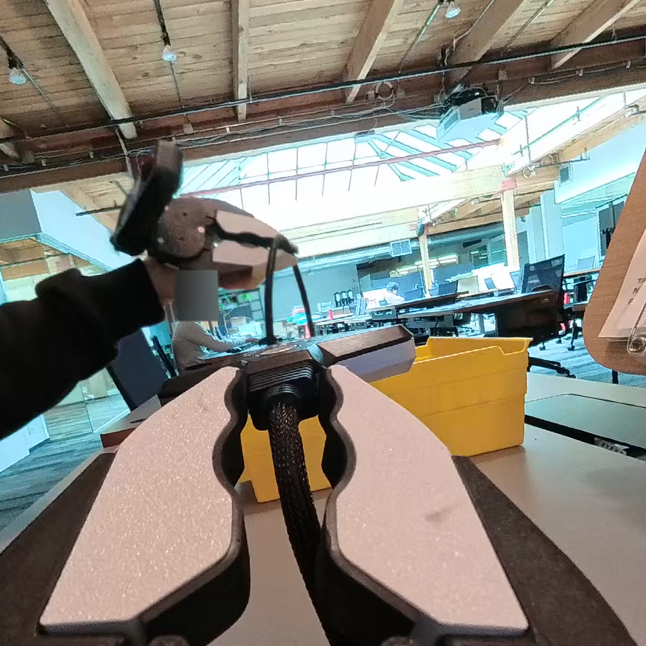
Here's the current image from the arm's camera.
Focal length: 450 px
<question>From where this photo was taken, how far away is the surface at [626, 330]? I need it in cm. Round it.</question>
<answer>31</answer>
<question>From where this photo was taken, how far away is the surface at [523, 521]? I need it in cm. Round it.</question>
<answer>8</answer>
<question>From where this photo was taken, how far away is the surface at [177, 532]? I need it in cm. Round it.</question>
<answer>7</answer>
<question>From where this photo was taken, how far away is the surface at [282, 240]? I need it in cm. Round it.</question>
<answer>49</answer>
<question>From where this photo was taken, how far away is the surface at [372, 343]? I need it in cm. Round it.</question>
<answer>16</answer>
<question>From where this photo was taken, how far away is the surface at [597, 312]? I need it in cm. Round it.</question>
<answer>36</answer>
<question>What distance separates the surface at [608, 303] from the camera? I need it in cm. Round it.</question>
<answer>35</answer>
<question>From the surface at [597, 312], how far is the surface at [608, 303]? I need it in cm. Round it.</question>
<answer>1</answer>
